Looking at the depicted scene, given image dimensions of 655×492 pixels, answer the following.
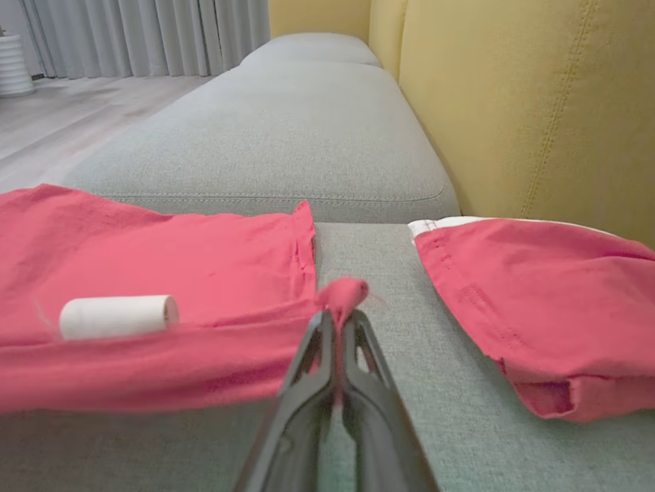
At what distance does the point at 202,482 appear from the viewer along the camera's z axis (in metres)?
0.140

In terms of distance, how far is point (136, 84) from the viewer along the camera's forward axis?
3075mm

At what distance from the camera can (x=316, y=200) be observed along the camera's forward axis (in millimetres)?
491

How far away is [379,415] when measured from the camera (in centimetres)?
7.0

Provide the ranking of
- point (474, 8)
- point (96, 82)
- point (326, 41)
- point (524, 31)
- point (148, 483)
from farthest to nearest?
point (96, 82) → point (326, 41) → point (474, 8) → point (524, 31) → point (148, 483)

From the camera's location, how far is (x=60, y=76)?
11.188 feet

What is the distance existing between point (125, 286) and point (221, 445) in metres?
0.120

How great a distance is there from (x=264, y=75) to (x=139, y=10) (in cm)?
281.9

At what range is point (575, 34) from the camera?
1.297ft

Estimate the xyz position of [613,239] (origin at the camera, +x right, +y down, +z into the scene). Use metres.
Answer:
(0.180, -0.005, 0.248)

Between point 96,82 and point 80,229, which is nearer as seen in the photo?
point 80,229

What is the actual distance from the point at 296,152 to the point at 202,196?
0.461 ft

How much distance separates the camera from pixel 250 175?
1.684 ft

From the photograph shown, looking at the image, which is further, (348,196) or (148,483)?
(348,196)

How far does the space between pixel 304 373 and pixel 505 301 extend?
143 mm

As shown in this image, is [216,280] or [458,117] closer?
[216,280]

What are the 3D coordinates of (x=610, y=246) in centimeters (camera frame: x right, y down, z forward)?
(17.6, 0.0, 24.5)

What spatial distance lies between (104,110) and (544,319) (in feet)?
8.871

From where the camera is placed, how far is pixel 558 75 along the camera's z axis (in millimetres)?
416

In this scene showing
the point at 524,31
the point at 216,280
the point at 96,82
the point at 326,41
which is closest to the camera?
the point at 216,280

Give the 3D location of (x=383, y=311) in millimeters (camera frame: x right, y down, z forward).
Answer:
(33, 38, 231)

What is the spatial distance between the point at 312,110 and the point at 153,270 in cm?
55.6

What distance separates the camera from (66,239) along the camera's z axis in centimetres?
28.7
